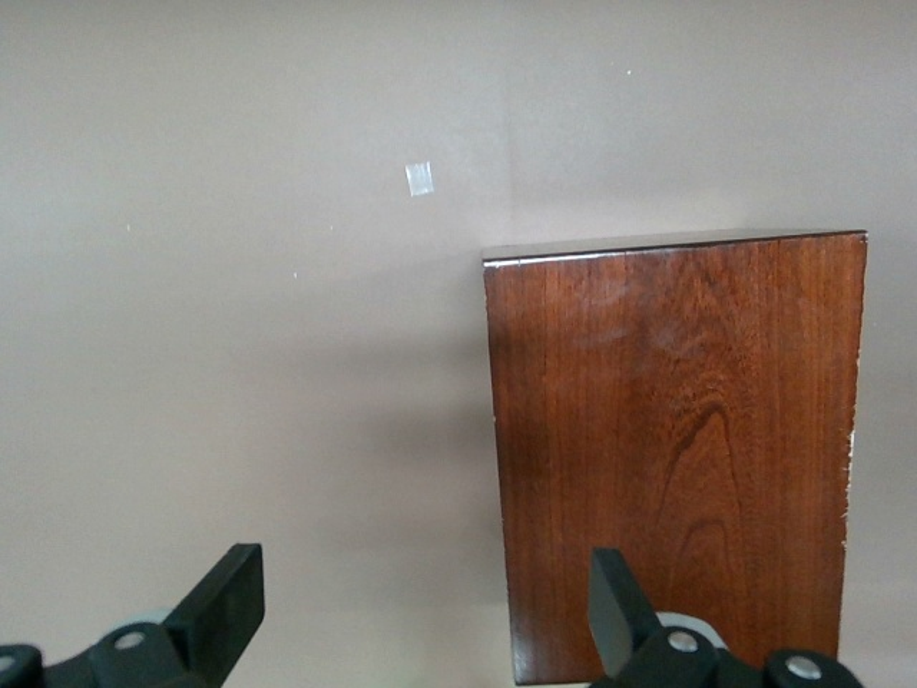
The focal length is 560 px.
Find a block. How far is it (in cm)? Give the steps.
Pixel: (674, 373)
Opposite edges: (499, 468), (851, 441)
Apparent size = √((851 - 499)² + (468 - 441)²) = 353 px
Real size ≈ 25.2 cm
Depth = focal length · real size / apparent size = 560 · 25.2 / 353 = 40.0 cm
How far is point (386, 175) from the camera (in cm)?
56.3
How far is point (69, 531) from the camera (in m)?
0.656
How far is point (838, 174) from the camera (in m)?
0.553
